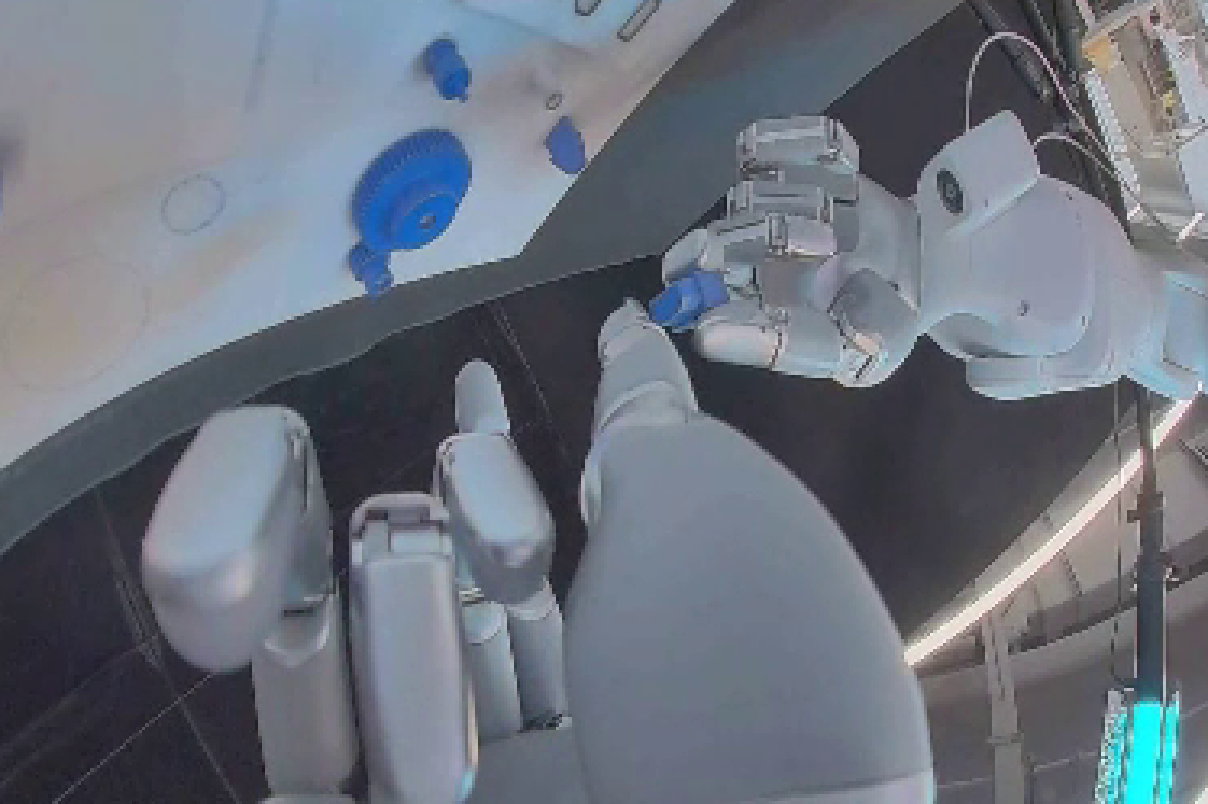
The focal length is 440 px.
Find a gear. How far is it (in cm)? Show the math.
Position in the image: (411, 192)
Opposite edges: (362, 242), (460, 144)
Size in pixels = √((460 - 362)² + (242 - 144)²) = 139 px
Actual size ≈ 5.8 cm
Distance = focal length × actual size / size in pixels = 440 × 5.8 / 139 = 18.4 cm
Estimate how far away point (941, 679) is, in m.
2.095
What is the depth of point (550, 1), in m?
0.129
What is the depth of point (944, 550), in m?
0.921
